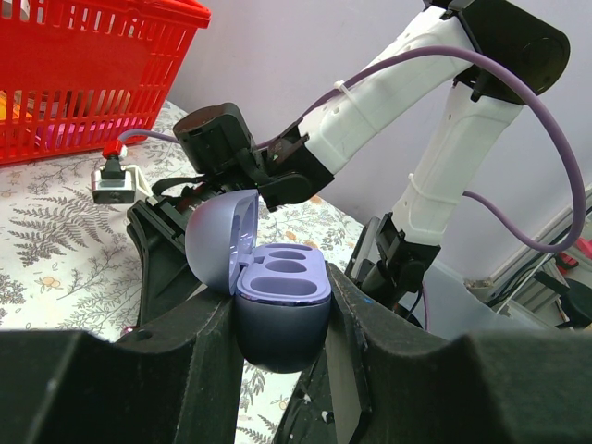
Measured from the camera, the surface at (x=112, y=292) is 383 millimeters away.
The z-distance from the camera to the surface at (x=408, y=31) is 355 millimeters.
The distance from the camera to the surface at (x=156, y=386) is 50 millimeters.
